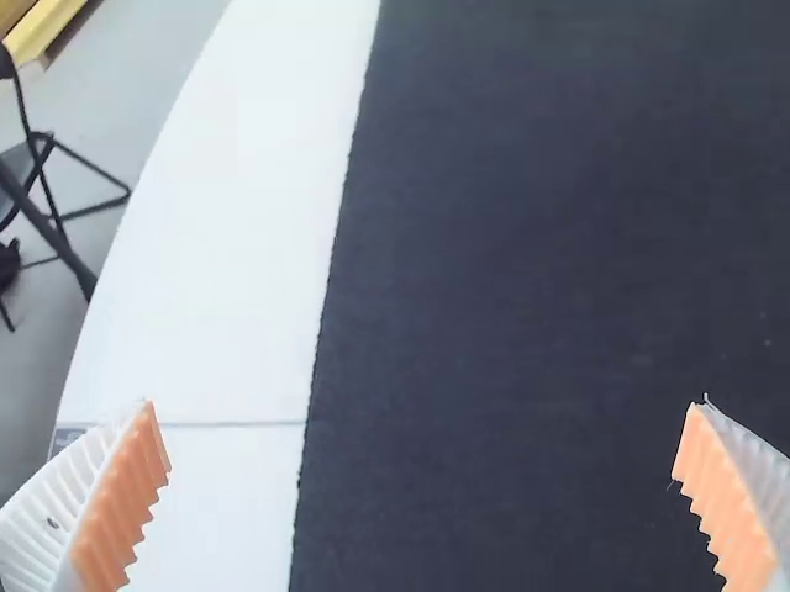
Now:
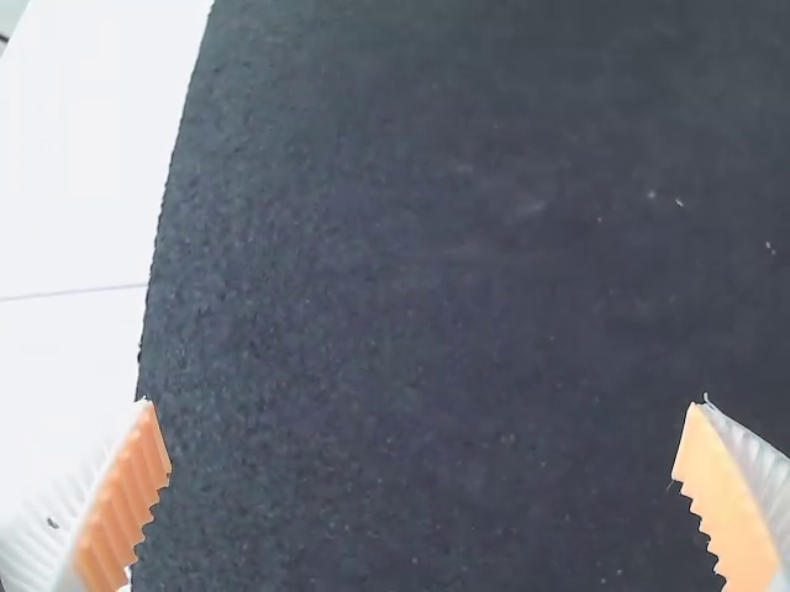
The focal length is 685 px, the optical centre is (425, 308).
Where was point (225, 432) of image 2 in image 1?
[374, 552]
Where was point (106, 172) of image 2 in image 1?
[255, 322]
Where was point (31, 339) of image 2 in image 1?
[181, 466]
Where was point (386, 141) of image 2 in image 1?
[517, 303]
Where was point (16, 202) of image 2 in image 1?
[161, 342]
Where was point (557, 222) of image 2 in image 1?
[664, 369]
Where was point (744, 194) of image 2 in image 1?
out of view
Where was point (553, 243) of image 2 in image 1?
[661, 387]
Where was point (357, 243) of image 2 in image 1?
[493, 393]
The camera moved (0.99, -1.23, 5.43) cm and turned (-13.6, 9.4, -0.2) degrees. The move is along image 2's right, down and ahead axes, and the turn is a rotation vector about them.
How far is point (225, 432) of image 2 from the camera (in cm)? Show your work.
Match in image 1: (374, 552)
Lens distortion: too large to triangulate
Estimated depth ≈ 33.2 cm
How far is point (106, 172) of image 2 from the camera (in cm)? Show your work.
Match in image 1: (255, 322)
Lens distortion: too large to triangulate
Estimated depth ≈ 41.7 cm
